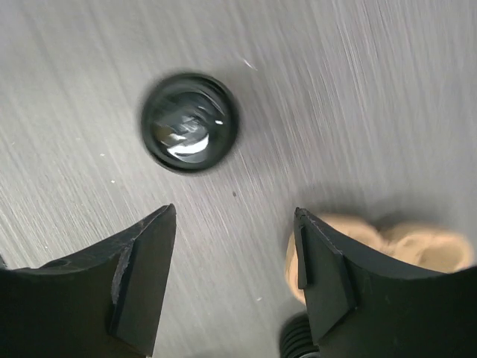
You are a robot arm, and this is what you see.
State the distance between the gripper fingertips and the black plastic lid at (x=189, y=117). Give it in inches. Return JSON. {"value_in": 4.7}
